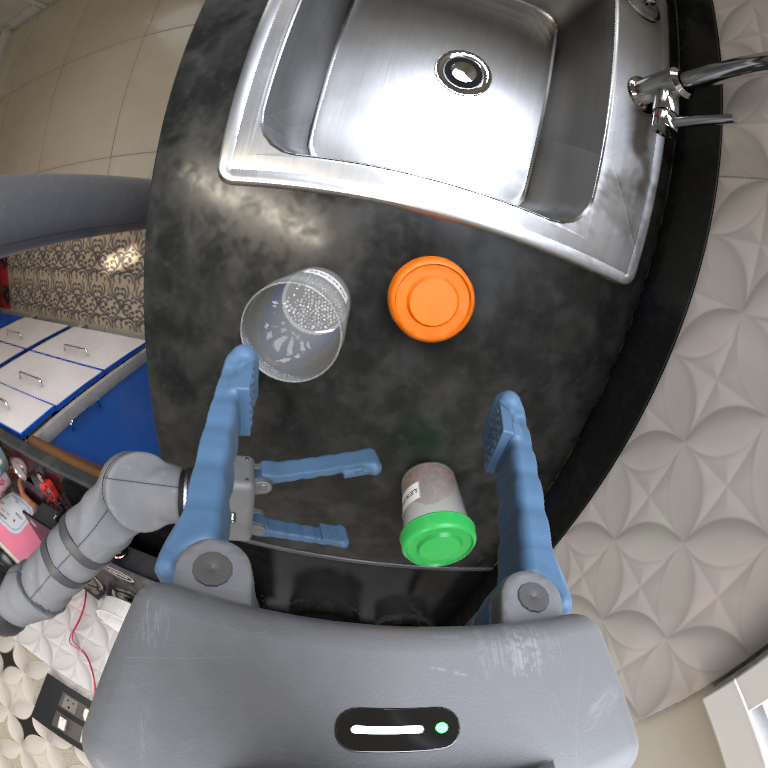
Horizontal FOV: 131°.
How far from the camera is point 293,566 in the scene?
56.2cm

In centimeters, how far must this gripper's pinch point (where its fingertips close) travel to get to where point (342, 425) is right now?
24.9

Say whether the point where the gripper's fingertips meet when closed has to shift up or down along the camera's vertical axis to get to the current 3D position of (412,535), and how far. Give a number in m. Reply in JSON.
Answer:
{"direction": "down", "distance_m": 0.162}

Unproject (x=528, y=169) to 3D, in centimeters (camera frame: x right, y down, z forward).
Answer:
(22.7, -33.7, 41.8)

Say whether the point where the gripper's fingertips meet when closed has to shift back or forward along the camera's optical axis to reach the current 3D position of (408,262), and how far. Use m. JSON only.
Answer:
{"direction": "forward", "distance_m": 0.151}

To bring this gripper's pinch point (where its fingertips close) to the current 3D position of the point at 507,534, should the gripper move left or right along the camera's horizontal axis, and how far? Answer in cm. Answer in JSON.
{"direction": "right", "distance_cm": 4.7}

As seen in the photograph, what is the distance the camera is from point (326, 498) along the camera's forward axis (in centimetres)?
47.4

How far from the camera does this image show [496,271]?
334mm

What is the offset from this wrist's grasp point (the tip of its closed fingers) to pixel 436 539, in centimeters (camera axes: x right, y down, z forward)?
(6.3, 16.8, 16.6)

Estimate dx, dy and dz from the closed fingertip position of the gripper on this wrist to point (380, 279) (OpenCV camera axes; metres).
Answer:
(0.001, -0.114, 0.161)

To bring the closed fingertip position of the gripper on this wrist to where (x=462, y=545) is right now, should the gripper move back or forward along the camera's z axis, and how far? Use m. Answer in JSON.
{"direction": "forward", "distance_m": 0.180}

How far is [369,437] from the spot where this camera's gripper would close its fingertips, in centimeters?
25.7

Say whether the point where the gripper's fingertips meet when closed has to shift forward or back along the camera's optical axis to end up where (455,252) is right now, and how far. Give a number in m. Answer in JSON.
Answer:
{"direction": "forward", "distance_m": 0.148}

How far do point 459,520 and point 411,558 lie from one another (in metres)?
0.080

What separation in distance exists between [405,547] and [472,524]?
82 millimetres

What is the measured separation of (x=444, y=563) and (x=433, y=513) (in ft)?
0.281

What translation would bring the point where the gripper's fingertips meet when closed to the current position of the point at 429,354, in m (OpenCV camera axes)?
(0.056, -0.038, 0.199)

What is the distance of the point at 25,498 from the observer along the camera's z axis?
1.511 ft

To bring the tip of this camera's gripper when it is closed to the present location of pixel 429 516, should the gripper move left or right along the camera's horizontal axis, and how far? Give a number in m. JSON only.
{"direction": "right", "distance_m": 0.054}

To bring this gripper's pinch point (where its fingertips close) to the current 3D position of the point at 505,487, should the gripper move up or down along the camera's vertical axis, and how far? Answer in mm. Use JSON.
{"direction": "down", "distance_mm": 37}
